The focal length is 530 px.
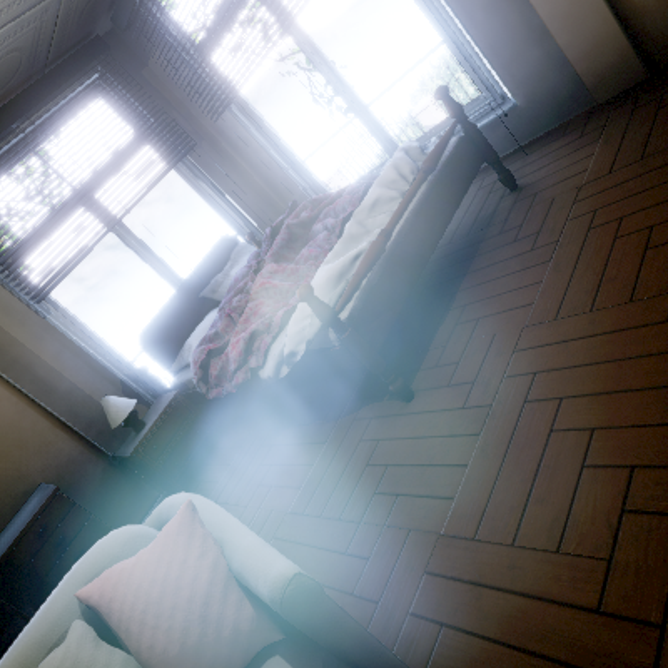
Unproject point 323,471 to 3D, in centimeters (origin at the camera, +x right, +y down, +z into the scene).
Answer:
(-7, 70, 267)

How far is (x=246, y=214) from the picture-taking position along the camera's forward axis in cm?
510

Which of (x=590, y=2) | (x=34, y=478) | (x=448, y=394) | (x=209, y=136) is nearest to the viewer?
(x=448, y=394)

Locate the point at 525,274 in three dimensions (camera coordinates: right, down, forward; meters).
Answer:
(0.90, -0.27, 2.70)

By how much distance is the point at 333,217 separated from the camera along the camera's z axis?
3.64m

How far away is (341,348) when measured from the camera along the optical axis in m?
2.52

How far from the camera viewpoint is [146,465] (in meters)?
3.58

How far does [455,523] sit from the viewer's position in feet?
6.10

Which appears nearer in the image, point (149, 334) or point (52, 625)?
point (52, 625)

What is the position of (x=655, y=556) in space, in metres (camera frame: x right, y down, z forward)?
(0.77, 0.55, 1.37)

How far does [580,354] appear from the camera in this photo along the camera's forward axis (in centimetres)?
205

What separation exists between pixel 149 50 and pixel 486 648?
470 centimetres

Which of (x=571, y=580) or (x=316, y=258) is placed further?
(x=316, y=258)

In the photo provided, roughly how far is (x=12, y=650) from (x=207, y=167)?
4.37 meters

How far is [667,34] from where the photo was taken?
3.14 m

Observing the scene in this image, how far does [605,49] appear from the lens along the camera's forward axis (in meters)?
3.28

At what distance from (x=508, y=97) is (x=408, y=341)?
1845 mm

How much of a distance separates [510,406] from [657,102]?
6.47 feet

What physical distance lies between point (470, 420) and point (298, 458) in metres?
1.12

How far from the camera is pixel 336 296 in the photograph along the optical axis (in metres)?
2.54

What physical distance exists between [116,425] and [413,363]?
2155 millimetres

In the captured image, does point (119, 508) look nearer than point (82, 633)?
No

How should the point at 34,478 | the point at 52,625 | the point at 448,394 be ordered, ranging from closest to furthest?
1. the point at 52,625
2. the point at 448,394
3. the point at 34,478
